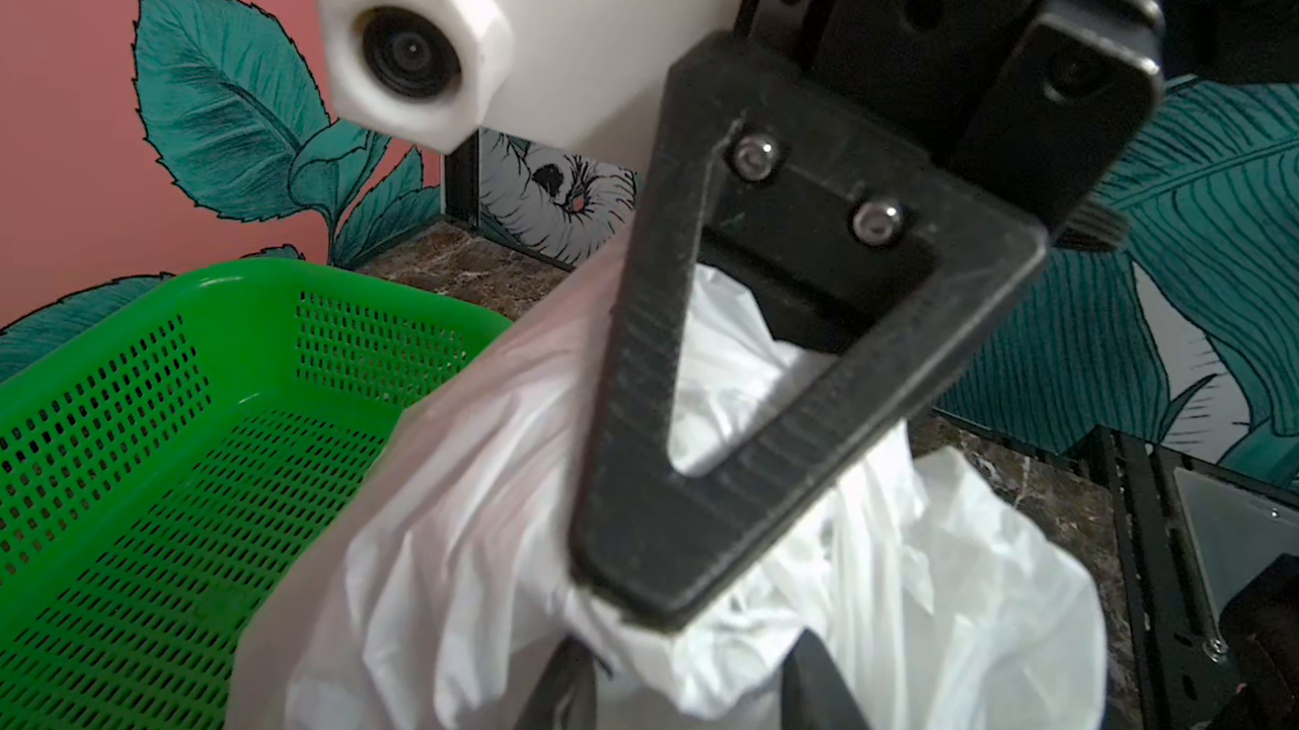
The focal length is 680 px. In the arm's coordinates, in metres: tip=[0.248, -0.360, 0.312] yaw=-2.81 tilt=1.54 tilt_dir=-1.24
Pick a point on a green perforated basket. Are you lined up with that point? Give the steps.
Green perforated basket: at (35, 372)
Spot straight below the gripper: (679, 660)
Offset right in the picture ≈ -0.333 m
Offset up in the picture ≈ 0.244 m
Picture right, in the arm's axes = (cos(yaw), sin(yaw)) = (cos(-2.81), sin(-2.81)) = (-0.946, -0.326)
Picture up, in the arm's axes = (-sin(yaw), cos(yaw)) = (0.326, -0.946)
Move = offset right × picture right + offset up × picture up = -0.333 × (-0.946, -0.326) + 0.244 × (0.326, -0.946) = (0.395, -0.122) m
New position = tip + move = (0.248, -0.360) + (0.395, -0.122) = (0.643, -0.482) m
Distance to move = √(0.395² + (-0.122)²) = 0.413 m
Lined up (within 0.02 m)? 0.413 ≥ 0.02, so no
